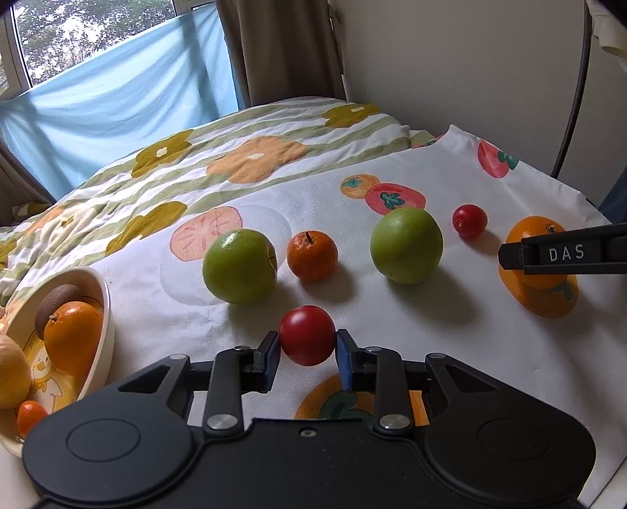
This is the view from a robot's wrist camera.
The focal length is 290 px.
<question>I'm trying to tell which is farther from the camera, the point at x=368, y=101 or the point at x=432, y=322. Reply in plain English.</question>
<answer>Of the point at x=368, y=101 and the point at x=432, y=322, the one with the larger depth is the point at x=368, y=101.</answer>
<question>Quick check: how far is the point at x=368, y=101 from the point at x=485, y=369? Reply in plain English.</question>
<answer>From the point at x=368, y=101 to the point at x=485, y=369 it is 52 inches.</answer>
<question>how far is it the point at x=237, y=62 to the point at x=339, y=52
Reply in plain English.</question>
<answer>distance from the point at x=237, y=62 to the point at x=339, y=52 is roughly 19 inches</answer>
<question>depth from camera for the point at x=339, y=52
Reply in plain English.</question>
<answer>From the lens, the point at x=339, y=52 is about 43 inches away.</answer>
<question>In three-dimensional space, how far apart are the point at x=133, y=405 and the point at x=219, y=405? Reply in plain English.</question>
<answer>The segment joining the point at x=133, y=405 and the point at x=219, y=405 has a length of 1 inch.</answer>
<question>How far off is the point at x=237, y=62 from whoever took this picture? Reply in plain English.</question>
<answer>Along the camera's viewing axis, the point at x=237, y=62 is 43 inches out.</answer>
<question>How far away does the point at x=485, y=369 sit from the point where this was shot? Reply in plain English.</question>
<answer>Relative to the camera, the point at x=485, y=369 sits at a depth of 6 inches.</answer>
